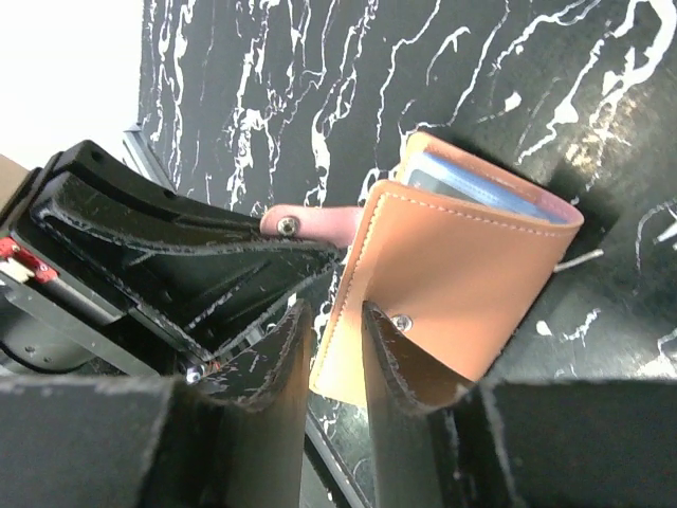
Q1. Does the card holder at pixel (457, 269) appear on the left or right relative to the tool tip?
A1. Right.

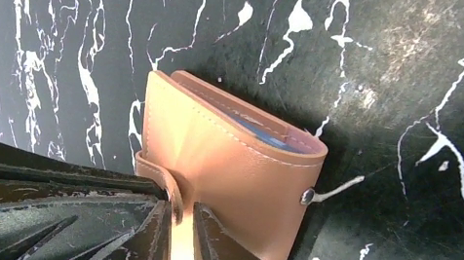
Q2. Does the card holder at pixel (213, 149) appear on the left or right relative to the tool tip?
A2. Right.

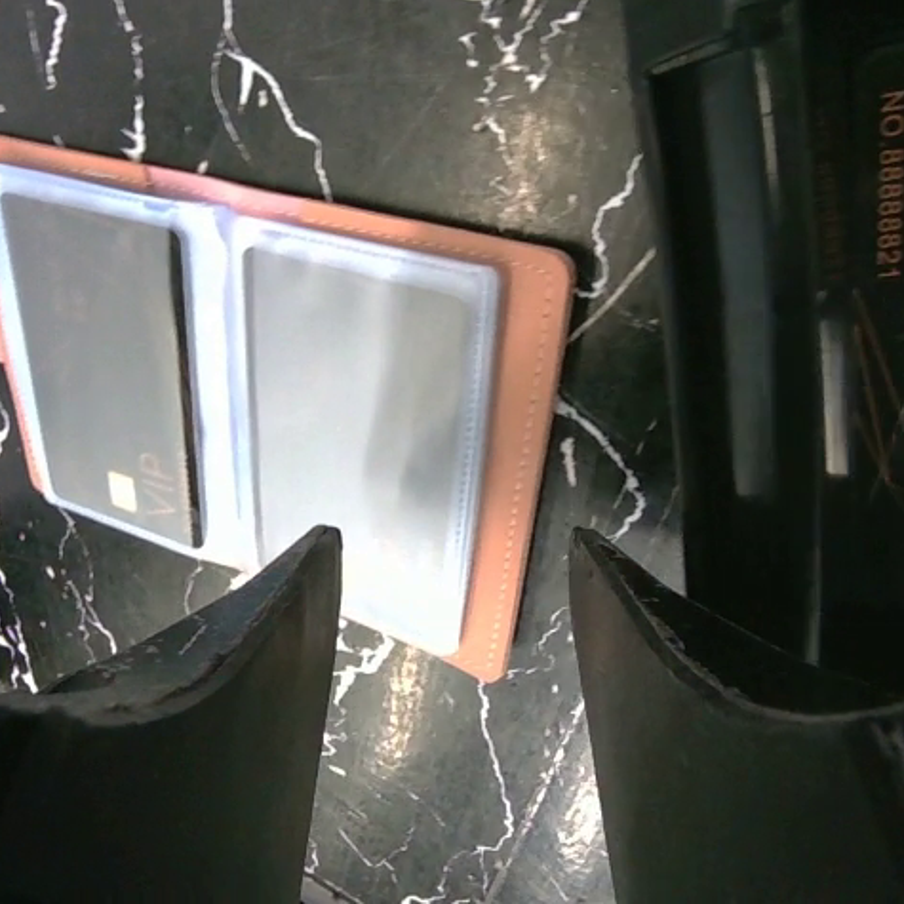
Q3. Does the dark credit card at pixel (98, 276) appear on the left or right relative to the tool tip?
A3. Left.

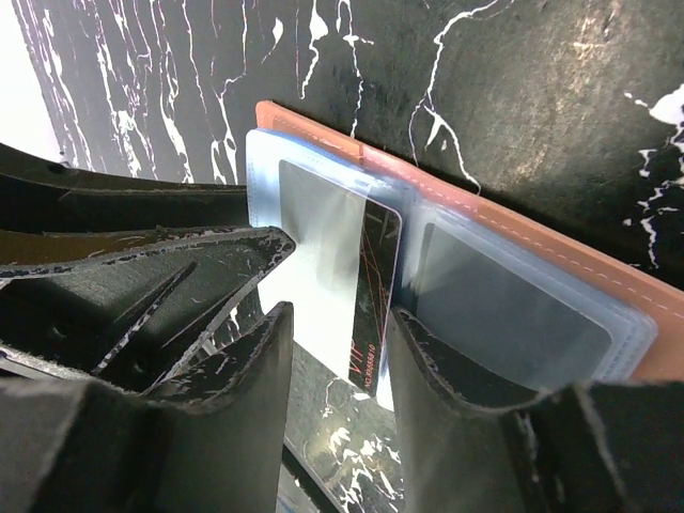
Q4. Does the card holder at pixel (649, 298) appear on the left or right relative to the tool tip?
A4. Right.

